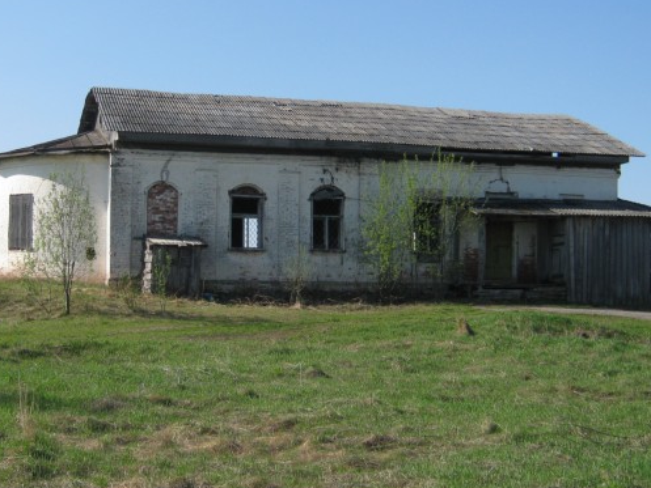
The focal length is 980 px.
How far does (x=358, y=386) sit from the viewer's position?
13.5 meters

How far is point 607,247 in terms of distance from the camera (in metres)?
27.8

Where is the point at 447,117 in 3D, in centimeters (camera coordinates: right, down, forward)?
(389, -407, 3150)

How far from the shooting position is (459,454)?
9.53m

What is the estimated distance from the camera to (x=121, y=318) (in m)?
21.5

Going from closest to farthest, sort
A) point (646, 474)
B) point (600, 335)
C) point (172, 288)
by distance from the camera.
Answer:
point (646, 474), point (600, 335), point (172, 288)

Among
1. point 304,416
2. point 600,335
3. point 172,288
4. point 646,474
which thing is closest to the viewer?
point 646,474

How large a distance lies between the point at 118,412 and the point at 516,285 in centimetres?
1859

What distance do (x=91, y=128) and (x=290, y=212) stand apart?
7.26 m

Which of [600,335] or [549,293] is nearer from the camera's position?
[600,335]

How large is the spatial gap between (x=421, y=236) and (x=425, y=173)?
181 centimetres

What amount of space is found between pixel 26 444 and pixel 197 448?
1639 mm

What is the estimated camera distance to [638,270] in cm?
2790

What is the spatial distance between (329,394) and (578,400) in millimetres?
3116

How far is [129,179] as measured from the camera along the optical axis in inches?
990

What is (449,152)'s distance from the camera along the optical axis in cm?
2873

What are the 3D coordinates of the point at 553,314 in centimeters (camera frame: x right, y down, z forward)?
(480, 148, 2119)

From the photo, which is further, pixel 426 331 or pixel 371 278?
pixel 371 278

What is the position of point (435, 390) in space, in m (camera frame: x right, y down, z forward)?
(1.45, 1.94, 13.27)

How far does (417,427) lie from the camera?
10.8 m

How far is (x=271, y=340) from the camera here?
718 inches

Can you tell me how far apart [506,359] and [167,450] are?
25.7 ft

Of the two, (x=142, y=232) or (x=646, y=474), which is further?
(x=142, y=232)
